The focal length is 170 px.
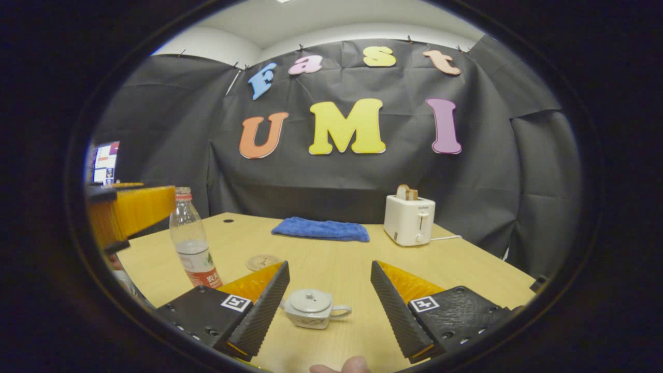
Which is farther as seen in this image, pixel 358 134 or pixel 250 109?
pixel 250 109

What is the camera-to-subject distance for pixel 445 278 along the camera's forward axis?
25.8 centimetres

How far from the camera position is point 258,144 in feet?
2.727

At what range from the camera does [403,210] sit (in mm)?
483

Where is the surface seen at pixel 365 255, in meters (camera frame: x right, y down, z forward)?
(0.095, 0.213, 0.437)

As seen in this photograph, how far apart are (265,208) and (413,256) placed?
0.739 meters

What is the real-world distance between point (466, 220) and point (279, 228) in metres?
0.846

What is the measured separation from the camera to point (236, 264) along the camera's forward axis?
0.324m

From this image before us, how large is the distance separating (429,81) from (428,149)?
462 millimetres

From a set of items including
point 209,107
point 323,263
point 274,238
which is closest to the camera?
point 323,263

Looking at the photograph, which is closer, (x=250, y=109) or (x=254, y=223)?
(x=254, y=223)

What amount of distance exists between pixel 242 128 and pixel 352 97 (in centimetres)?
69.6

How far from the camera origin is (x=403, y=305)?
2.57 inches

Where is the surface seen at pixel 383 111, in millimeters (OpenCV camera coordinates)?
(236, -422, 665)

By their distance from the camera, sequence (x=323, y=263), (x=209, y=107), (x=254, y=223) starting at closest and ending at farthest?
(x=323, y=263) < (x=254, y=223) < (x=209, y=107)

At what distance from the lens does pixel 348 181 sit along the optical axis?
728 mm

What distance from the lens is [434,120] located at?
1.875 feet

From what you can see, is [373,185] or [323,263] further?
[373,185]

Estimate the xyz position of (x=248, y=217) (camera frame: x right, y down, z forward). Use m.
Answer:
(-0.448, 0.160, 0.790)

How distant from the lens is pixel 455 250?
1.270 feet

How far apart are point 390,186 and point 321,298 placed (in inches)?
23.82

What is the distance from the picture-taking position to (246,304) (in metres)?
0.061

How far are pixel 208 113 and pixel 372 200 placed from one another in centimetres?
123.9
